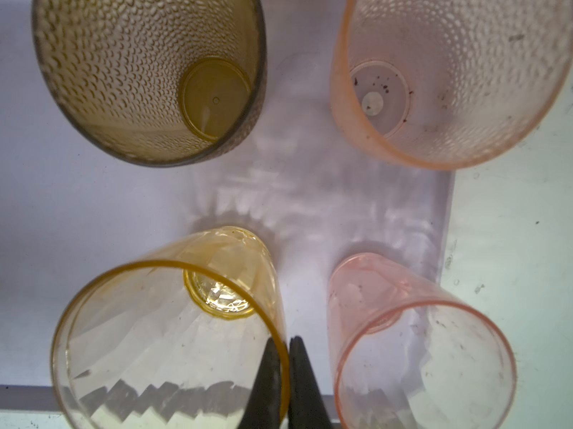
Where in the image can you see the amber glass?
[165,353]

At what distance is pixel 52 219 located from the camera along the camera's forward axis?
163 mm

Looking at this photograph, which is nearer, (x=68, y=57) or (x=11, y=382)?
(x=68, y=57)

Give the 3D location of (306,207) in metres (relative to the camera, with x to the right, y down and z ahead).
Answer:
(0.014, -0.004, 0.164)

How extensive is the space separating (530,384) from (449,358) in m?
0.131

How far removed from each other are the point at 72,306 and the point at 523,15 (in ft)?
0.599

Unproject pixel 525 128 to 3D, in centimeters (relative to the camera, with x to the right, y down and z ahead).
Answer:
(7.9, -2.7, 8.0)

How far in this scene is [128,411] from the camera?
0.102 m

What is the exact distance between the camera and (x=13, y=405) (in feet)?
0.599

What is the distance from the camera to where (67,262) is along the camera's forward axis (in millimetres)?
169

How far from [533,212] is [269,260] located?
0.183 m

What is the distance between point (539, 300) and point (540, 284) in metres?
0.012

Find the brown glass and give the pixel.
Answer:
[147, 81]

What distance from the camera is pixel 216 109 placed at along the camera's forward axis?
150 millimetres

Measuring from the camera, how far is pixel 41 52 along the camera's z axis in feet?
0.245

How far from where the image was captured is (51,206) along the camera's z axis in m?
0.161

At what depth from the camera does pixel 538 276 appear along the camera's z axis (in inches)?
6.87

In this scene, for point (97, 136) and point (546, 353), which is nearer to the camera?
point (97, 136)

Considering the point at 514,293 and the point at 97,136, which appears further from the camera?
the point at 514,293
